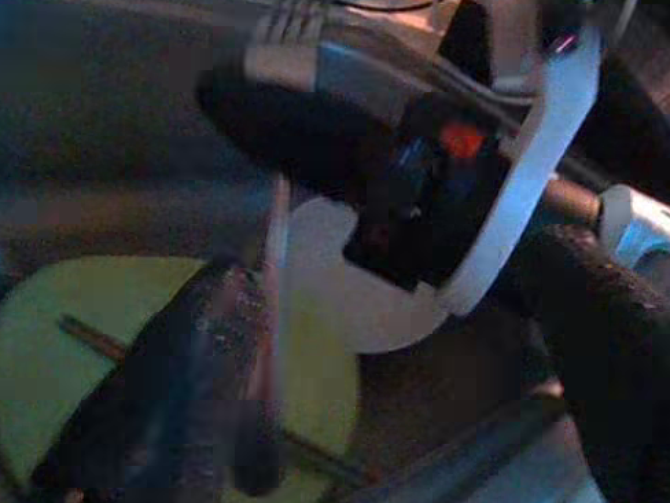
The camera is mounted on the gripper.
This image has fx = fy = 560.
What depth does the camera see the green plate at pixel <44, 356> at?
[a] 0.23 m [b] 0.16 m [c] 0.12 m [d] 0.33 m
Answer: [d] 0.33 m
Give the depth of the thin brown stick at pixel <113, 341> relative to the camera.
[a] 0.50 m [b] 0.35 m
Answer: [b] 0.35 m
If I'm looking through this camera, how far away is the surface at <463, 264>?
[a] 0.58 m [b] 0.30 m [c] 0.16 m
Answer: [c] 0.16 m
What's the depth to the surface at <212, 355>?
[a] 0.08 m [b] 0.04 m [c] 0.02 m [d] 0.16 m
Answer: [a] 0.08 m
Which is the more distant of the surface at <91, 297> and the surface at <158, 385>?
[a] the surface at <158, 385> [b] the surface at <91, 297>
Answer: [b] the surface at <91, 297>
